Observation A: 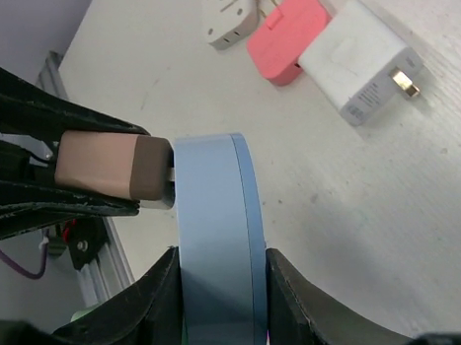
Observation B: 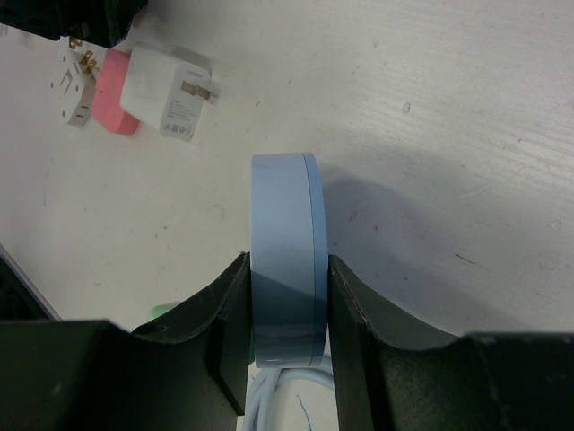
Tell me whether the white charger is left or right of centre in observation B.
Left

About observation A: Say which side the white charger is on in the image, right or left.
Right

